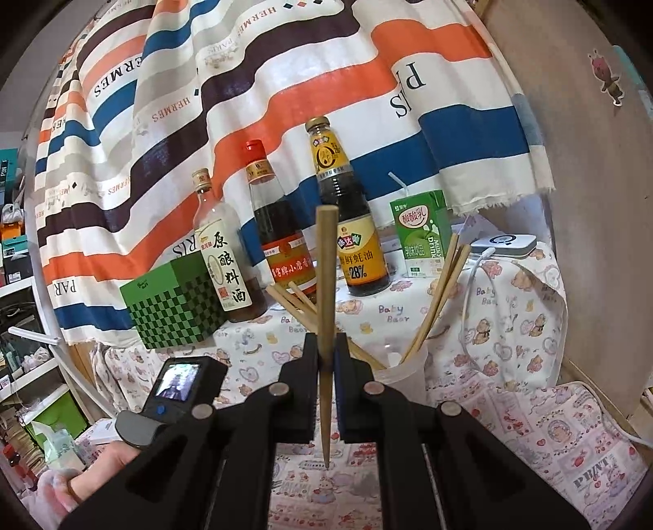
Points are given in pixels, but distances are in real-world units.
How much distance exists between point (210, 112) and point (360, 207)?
29.8 centimetres

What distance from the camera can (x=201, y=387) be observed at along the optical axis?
0.183 meters

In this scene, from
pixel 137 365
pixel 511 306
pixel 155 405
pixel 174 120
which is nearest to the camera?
pixel 155 405

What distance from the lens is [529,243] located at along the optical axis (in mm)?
240

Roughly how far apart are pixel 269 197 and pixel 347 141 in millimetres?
134

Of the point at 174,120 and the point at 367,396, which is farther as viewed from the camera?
the point at 174,120

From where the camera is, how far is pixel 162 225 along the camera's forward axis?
0.404 metres

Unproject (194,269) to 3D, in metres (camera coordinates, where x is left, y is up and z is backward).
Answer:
(0.206, 0.009, -0.357)

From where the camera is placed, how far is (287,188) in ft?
1.181

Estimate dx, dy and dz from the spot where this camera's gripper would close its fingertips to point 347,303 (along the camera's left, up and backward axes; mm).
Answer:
(-27, 1, -186)

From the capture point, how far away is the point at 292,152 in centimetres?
32.1

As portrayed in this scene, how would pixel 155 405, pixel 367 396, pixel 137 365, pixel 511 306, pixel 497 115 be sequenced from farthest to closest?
pixel 137 365 → pixel 511 306 → pixel 497 115 → pixel 155 405 → pixel 367 396

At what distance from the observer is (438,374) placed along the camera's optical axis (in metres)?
0.311

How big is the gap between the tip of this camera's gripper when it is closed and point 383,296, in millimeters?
188

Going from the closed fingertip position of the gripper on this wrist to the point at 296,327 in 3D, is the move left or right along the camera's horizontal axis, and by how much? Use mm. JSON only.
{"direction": "left", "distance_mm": 39}

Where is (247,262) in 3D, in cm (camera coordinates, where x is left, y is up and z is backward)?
(12.2, 1.9, -37.9)

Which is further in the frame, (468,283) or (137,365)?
(137,365)

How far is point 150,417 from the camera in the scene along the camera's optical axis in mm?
158

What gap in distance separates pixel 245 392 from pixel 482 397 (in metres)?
0.361

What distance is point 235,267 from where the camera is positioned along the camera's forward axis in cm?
35.5

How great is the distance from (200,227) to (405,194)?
311mm

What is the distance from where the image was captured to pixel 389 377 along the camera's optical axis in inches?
8.64

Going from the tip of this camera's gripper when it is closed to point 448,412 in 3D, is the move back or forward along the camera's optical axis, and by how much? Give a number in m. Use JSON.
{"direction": "back", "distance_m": 0.070}

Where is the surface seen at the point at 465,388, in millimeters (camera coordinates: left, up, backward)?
(-184, -148, -264)

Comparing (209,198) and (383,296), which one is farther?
(209,198)

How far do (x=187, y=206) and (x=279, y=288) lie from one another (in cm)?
29.7

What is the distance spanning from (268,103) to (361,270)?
0.283 meters
